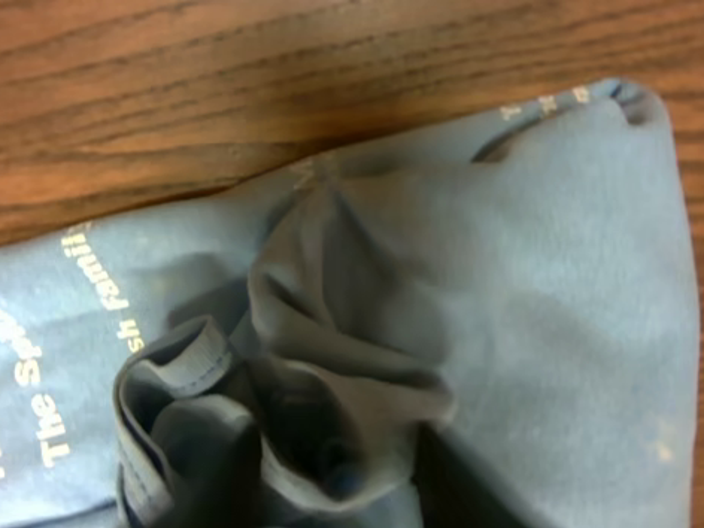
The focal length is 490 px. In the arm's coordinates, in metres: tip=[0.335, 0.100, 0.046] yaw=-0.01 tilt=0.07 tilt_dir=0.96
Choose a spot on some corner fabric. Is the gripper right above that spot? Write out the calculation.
Corner fabric: at (436, 281)
Where the gripper would land: (335, 414)
Gap right in the image ≈ 0.023 m
Gap up in the image ≈ 0.024 m
Image right, in the arm's axes = (cos(yaw), sin(yaw)) = (cos(-0.01), sin(-0.01)) = (1.000, -0.010)
Image up, in the arm's axes = (-sin(yaw), cos(yaw)) = (0.010, 1.000)
Move = gap right × image right + gap up × image up = 0.023 × (1.000, -0.010) + 0.024 × (0.010, 1.000) = (0.023, 0.024) m
New position = tip + move = (0.335, 0.100) + (0.023, 0.024) = (0.358, 0.124) m
Length of the move = √(0.023² + 0.024²) = 0.033 m
Lined up (within 0.02 m)? 0.033 ≥ 0.02, so no
